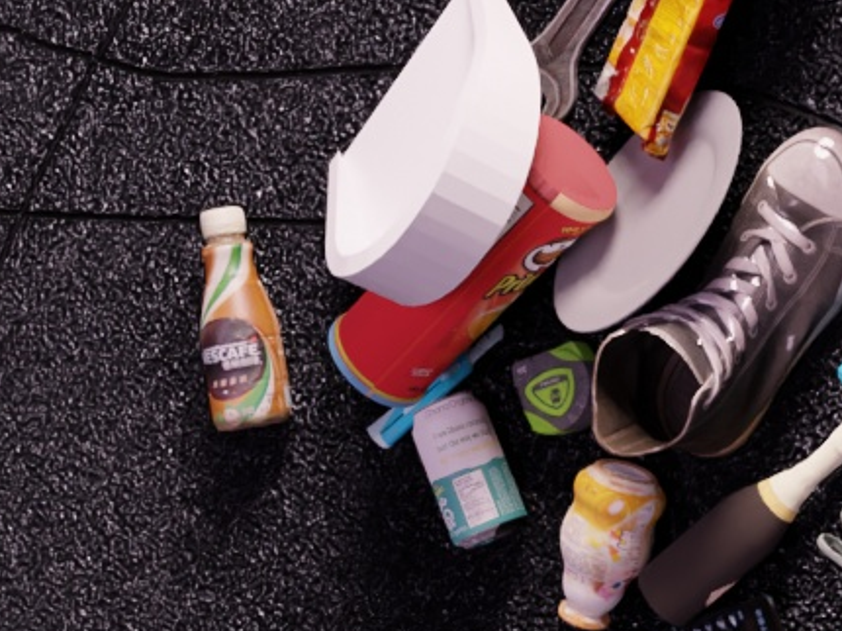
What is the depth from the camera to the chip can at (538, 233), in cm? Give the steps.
Edges: (352, 386), (596, 150)
Actual span parallel to the image plane ≈ 22.7 cm
Apparent span = sqrt((596 - 352)^2 + (386 - 150)^2) = 339 px
Focal length ≈ 1800 px
Distance = focal length * actual span / apparent span = 1800 * 22.7 / 339 = 120.5 cm
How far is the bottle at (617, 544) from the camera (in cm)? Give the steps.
Edges: (628, 461), (579, 629)
Actual span parallel to the image plane ≈ 11.7 cm
Apparent span = sqrt((628 - 579)^2 + (629 - 461)^2) = 175 px
Distance = focal length * actual span / apparent span = 1800 * 11.7 / 175 = 120.3 cm
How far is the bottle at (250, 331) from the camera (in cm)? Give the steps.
Edges: (216, 206), (254, 427)
Actual span parallel to the image plane ≈ 16.9 cm
Apparent span = sqrt((254 - 216)^2 + (427 - 206)^2) = 224 px
Distance = focal length * actual span / apparent span = 1800 * 16.9 / 224 = 135.8 cm
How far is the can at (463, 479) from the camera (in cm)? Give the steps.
Edges: (439, 399), (493, 540)
Actual span parallel to the image plane ≈ 10.5 cm
Apparent span = sqrt((493 - 439)^2 + (540 - 399)^2) = 151 px
Distance = focal length * actual span / apparent span = 1800 * 10.5 / 151 = 125.2 cm
